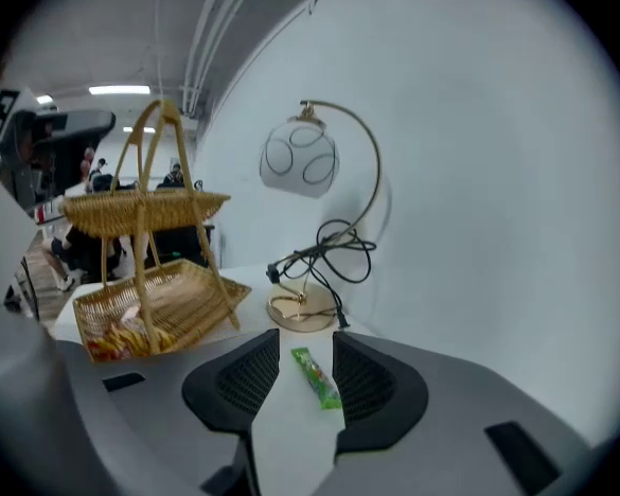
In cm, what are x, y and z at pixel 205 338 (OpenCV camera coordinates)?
(-16.8, 14.6, 20.7)

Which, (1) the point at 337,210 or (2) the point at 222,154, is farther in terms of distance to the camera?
(2) the point at 222,154

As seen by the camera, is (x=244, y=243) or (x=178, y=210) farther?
(x=244, y=243)

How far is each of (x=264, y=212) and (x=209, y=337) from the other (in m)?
0.52

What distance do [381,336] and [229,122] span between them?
180.3 cm

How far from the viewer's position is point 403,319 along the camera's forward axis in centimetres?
26.1

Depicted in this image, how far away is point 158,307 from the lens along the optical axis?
0.21m

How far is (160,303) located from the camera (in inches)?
8.56

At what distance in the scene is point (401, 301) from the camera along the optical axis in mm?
265

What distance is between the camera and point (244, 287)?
0.28m

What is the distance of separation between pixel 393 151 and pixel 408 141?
0.106ft

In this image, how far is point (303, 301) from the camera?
1.094 feet

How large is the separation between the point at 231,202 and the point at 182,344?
3.410 ft

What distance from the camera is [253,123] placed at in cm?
72.7

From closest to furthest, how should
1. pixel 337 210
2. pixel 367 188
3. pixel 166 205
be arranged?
pixel 166 205 < pixel 367 188 < pixel 337 210

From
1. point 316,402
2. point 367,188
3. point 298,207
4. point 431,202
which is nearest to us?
point 316,402

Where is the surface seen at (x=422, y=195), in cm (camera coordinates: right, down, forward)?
(18.7, -8.8, 23.3)

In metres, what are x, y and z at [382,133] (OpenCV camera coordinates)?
(0.145, -0.229, 0.269)

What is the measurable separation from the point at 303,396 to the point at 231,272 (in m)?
0.37

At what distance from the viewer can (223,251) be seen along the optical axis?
1.25 metres

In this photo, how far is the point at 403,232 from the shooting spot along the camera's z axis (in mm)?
262

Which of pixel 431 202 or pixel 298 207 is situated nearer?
pixel 431 202

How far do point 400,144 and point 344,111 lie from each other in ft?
0.38
